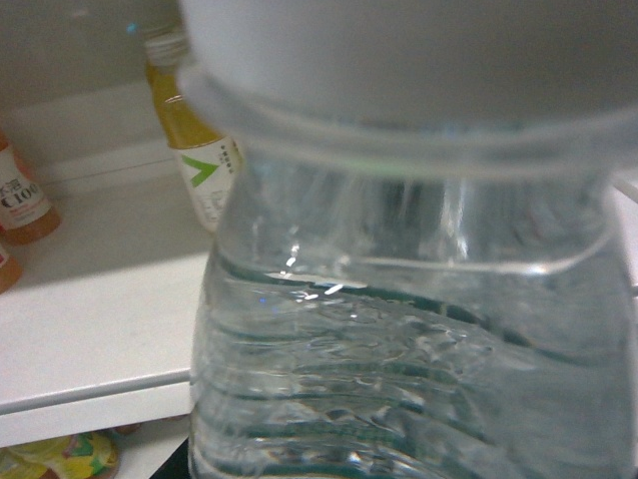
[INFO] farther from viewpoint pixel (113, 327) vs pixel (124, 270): pixel (124, 270)
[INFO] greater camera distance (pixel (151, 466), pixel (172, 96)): pixel (151, 466)
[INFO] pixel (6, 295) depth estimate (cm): 40.5
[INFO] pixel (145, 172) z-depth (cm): 55.8
